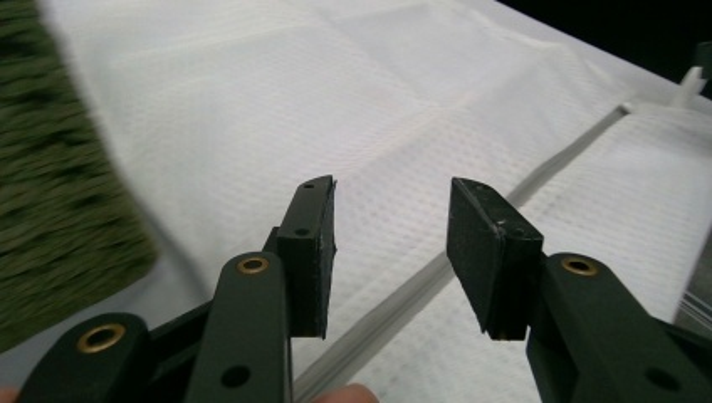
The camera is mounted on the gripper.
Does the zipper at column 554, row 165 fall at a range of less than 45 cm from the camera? yes
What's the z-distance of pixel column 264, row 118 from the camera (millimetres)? 220 mm
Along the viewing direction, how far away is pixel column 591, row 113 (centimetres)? 29 cm
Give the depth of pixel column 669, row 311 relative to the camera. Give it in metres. 0.18 m
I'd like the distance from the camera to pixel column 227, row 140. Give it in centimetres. 20 cm
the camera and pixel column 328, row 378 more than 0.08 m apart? yes
